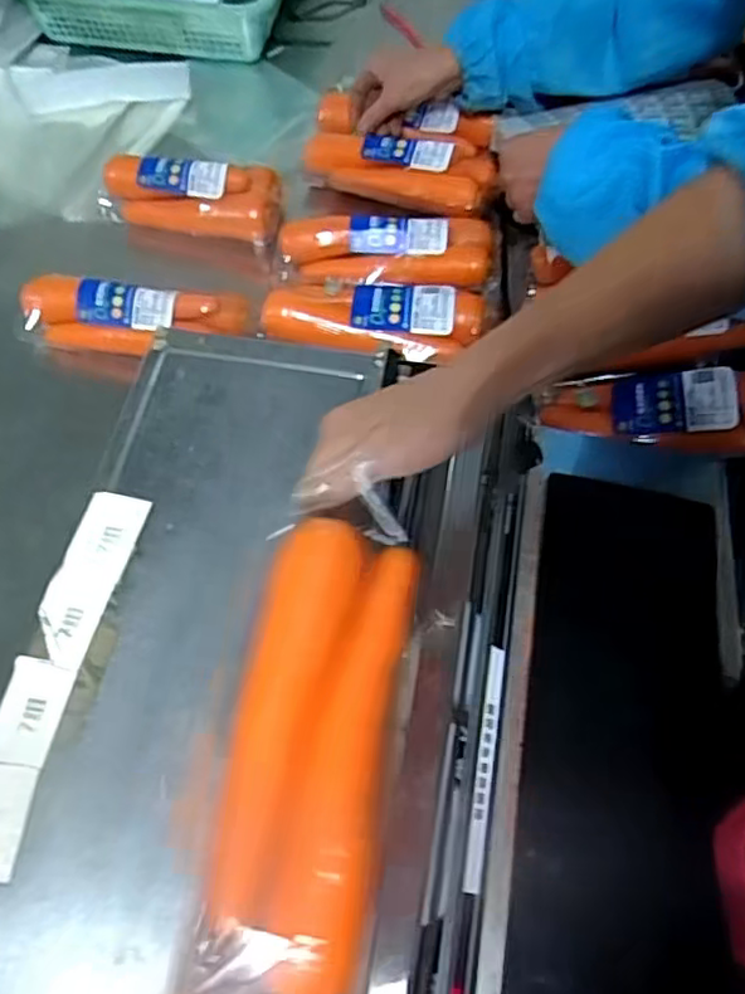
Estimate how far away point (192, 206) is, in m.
0.800
